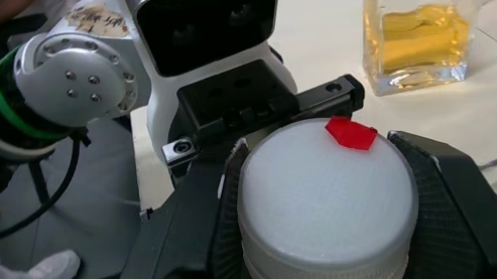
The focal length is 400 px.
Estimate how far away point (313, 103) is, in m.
0.140
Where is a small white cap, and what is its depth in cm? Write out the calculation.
Pixel: (329, 208)
Endpoints: (239, 202), (409, 240)
Apparent size = sqrt((409 - 239)^2 + (240 - 202)^2) = 174 px
Real size ≈ 3.3 cm
Distance from the camera = focal length * real size / apparent size = 400 * 3.3 / 174 = 7.6 cm
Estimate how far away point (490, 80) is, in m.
0.386
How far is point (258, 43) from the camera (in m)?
0.138
